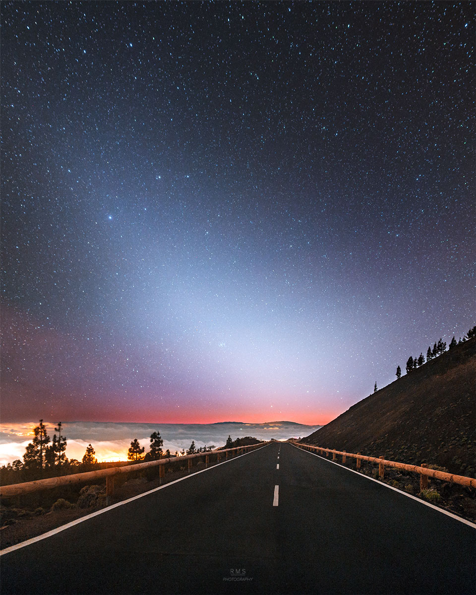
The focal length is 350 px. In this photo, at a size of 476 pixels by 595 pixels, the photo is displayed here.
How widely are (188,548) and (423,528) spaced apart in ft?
13.2

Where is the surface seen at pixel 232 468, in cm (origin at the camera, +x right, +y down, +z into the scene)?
(-26, 791, 1617)

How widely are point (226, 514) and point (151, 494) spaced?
125 inches

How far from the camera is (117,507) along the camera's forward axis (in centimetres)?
714

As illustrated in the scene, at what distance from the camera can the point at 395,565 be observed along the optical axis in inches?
163

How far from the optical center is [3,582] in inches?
144

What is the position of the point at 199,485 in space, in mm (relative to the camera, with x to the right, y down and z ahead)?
(-1155, 5655, 10492)

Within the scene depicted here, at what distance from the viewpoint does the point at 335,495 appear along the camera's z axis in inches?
353

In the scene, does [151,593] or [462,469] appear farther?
[462,469]

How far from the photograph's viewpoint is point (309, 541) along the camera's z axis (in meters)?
4.95

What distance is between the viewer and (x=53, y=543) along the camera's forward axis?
4848 mm

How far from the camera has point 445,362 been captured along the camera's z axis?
6172 cm

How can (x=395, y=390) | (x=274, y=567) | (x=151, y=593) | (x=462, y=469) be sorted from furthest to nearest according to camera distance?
(x=395, y=390) > (x=462, y=469) > (x=274, y=567) > (x=151, y=593)

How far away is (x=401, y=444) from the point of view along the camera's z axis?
3238cm

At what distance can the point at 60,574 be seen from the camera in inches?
151

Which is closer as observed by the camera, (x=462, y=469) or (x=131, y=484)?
(x=131, y=484)

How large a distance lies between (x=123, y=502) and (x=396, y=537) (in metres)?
5.59

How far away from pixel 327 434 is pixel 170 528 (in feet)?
251

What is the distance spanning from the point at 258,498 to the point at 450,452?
21.9 m

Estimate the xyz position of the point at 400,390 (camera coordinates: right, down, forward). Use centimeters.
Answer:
(3137, 1796, 6744)

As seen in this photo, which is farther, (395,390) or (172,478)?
(395,390)

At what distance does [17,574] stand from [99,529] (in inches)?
71.5

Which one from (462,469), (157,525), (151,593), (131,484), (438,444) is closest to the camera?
(151,593)
